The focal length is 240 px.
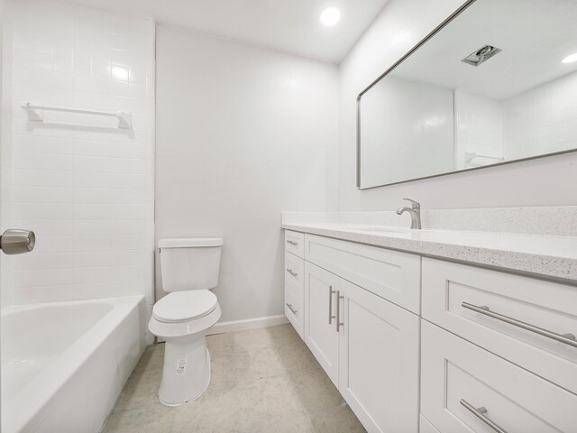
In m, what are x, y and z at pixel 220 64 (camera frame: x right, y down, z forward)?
(-0.52, -1.16, 1.82)

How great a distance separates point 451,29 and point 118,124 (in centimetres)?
194

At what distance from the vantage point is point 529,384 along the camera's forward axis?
444 millimetres

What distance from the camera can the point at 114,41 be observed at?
157 centimetres

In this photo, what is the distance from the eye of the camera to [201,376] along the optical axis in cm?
124

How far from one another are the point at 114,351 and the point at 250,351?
762 mm

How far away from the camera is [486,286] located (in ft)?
1.69

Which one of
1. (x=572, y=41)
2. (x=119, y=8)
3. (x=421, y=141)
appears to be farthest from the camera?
(x=119, y=8)

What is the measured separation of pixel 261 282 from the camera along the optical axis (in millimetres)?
1910

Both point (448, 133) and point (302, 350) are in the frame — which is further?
point (302, 350)

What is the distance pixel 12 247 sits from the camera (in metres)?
0.44

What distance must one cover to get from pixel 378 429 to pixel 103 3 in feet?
8.63

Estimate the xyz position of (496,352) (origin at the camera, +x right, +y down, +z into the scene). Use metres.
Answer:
(0.43, 0.28, 0.50)

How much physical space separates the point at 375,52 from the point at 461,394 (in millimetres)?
1890

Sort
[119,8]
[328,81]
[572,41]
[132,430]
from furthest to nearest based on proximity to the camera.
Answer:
[328,81]
[119,8]
[132,430]
[572,41]

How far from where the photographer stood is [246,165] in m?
1.87

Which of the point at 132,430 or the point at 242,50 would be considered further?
the point at 242,50

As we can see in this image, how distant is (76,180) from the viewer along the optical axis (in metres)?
1.49

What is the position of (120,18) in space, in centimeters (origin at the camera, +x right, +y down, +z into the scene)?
(-111, -131, 157)

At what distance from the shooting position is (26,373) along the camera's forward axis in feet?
1.05

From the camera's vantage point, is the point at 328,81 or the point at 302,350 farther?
the point at 328,81

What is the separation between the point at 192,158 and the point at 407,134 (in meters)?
1.46

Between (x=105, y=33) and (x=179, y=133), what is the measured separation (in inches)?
29.0
